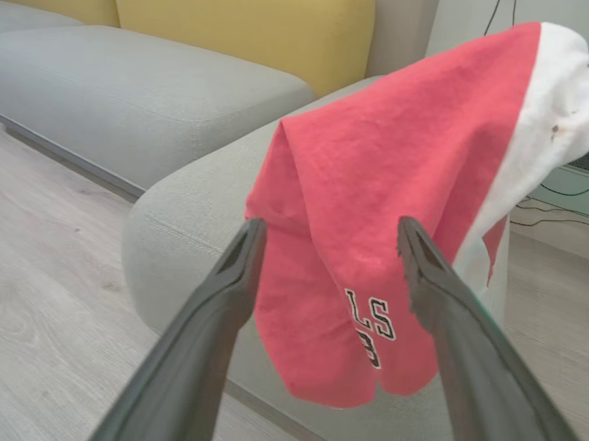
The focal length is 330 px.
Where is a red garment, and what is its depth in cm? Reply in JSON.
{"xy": [434, 147], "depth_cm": 13.6}
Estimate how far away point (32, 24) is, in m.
1.247
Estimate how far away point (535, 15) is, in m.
1.223
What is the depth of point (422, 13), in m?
1.210
